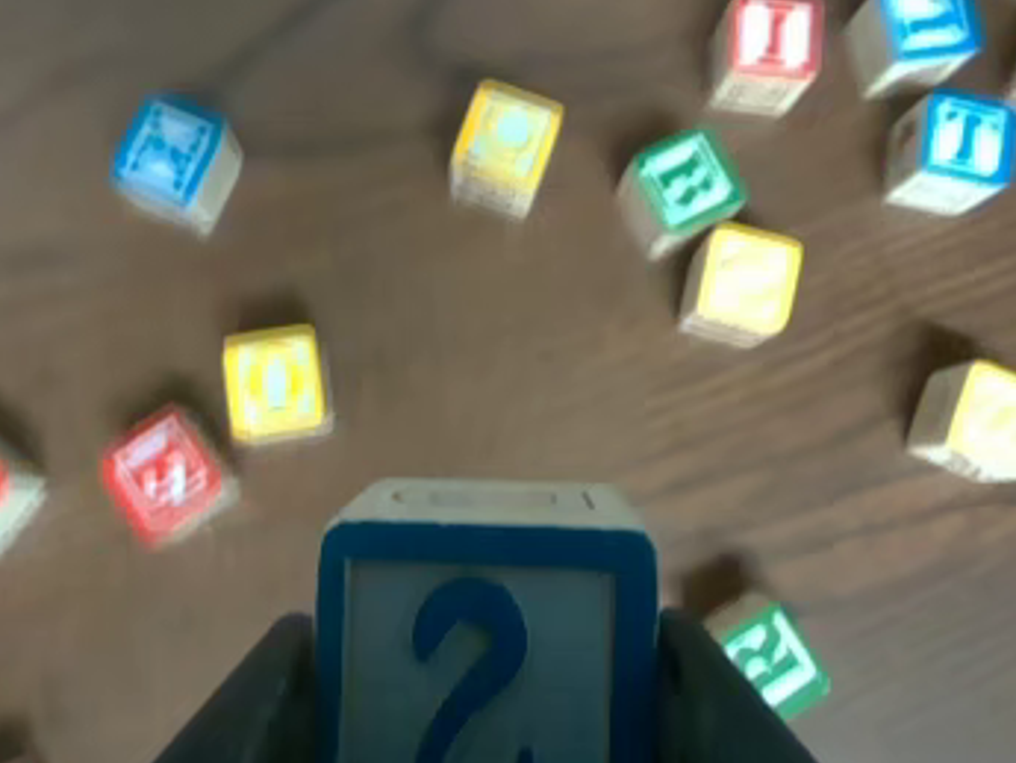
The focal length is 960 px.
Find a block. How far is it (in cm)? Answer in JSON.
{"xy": [487, 575], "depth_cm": 8.1}
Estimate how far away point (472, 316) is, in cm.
33.9
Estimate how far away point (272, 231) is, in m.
0.343
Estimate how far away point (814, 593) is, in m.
0.324
